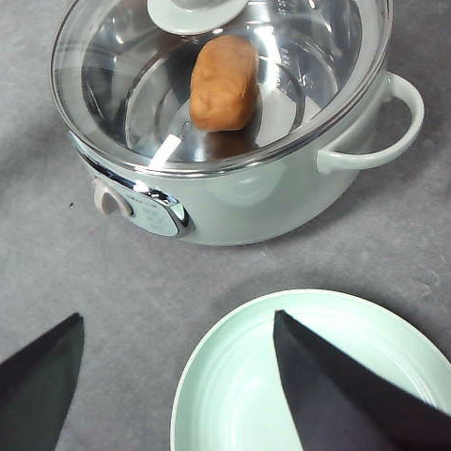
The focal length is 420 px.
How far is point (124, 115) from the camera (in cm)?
40.6
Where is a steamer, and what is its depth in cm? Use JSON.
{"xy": [244, 179], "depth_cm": 26.6}
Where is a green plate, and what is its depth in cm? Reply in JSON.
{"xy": [244, 377], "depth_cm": 32.9}
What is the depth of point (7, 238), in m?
0.446
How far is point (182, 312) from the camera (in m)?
0.368
